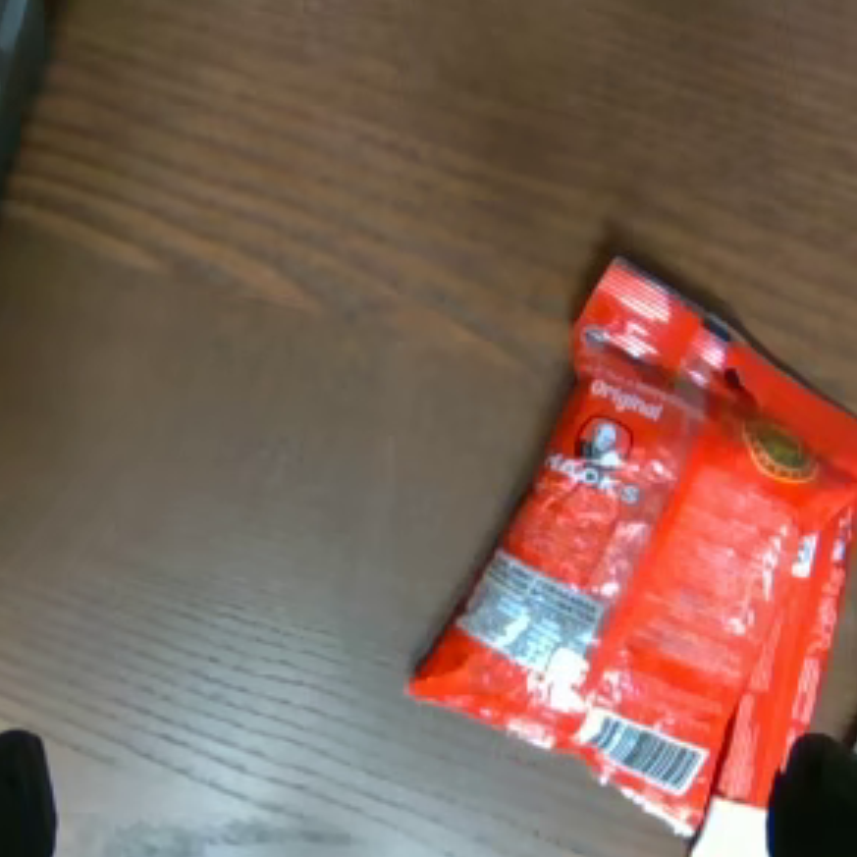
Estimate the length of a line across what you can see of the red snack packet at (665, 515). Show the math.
True size ≈ 15.3 cm
Endpoints: (550, 746), (749, 348)
Size in pixels = √((749 - 550)² + (746 - 348)²) = 445 px
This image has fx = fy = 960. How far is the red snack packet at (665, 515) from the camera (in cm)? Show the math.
Distance = focal length · true size / size in pixels = 960 · 15.3 / 445 = 33.0 cm
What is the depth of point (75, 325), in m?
0.352
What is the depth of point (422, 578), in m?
0.349
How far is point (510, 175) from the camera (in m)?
0.349
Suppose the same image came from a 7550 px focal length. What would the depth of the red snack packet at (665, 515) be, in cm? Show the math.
Distance = focal length · true size / size in pixels = 7550 · 15.3 / 445 = 259.6 cm
